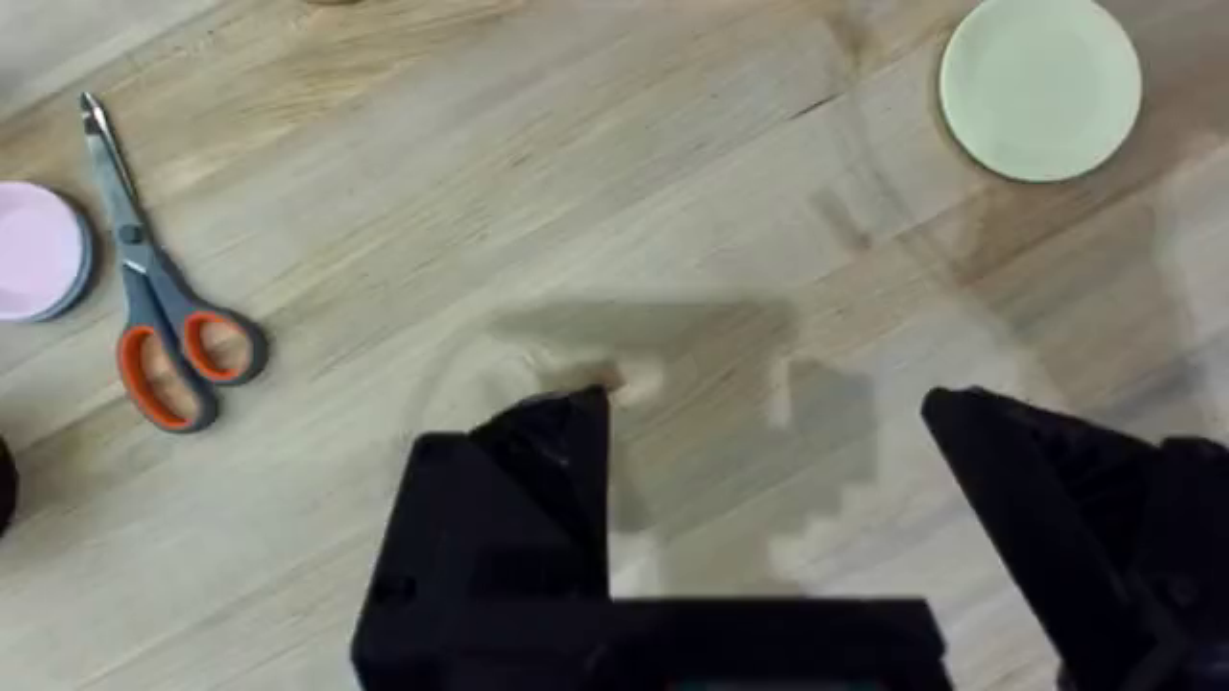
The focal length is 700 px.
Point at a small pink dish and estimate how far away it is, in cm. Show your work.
Pixel: (45, 237)
Edges: (46, 190), (46, 317)
Size in the image = 317 - 190 = 127 px
Actual size ~ 7.3 cm
Distance = focal length * actual size / size in the image = 700 * 7.3 / 127 = 40.2 cm
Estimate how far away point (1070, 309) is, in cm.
40.6
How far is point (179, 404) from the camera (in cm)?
40.9
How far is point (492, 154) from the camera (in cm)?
41.6
